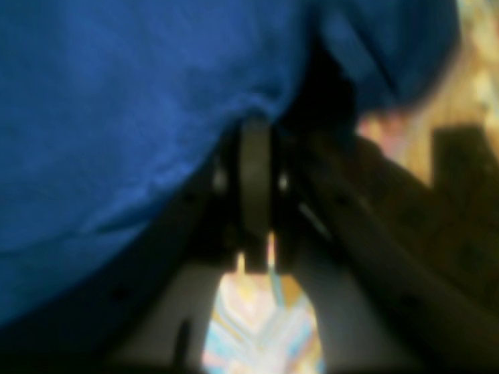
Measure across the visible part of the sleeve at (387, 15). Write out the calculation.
Real size ≈ 5.4 cm
Edges: (322, 17), (457, 13)
Size in the image = √((457 - 322)² + (17 - 13)²) = 135 px
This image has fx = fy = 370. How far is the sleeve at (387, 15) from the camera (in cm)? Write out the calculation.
Depth = focal length · real size / size in the image = 370 · 5.4 / 135 = 14.8 cm
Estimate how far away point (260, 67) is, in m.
0.16
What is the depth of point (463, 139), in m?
0.15
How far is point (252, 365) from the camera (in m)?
0.19
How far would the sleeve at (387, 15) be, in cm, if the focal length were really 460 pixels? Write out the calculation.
Depth = focal length · real size / size in the image = 460 · 5.4 / 135 = 18.4 cm
